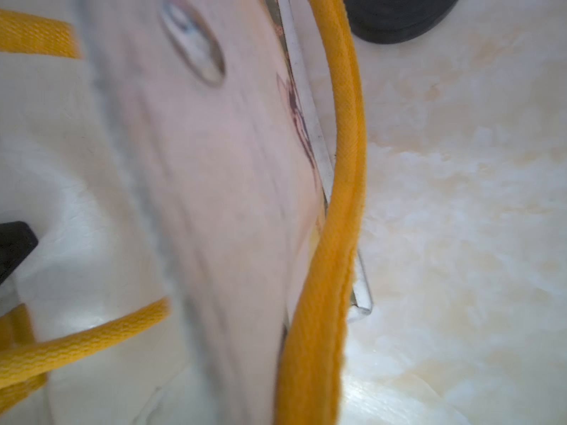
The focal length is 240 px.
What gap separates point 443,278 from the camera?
221 millimetres

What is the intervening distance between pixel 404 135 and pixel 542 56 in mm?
114

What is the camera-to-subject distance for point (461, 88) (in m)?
0.22

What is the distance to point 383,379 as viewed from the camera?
230mm

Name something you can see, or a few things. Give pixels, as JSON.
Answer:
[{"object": "yellow handle", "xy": [336, 206]}]

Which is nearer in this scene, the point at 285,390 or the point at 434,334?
the point at 285,390

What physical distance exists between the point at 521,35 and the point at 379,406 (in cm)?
32.7

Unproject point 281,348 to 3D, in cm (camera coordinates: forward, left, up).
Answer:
(7.9, 0.1, -4.1)

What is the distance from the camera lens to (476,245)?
216 mm

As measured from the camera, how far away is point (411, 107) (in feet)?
0.76

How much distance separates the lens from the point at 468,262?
0.710ft

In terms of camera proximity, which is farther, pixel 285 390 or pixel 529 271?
pixel 529 271

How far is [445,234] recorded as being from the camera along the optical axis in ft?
0.73

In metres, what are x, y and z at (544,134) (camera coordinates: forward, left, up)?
(0.206, -0.210, 0.059)

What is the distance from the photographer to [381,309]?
23.3 cm

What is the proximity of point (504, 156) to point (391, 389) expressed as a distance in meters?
0.21

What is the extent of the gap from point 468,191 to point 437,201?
0.03 m
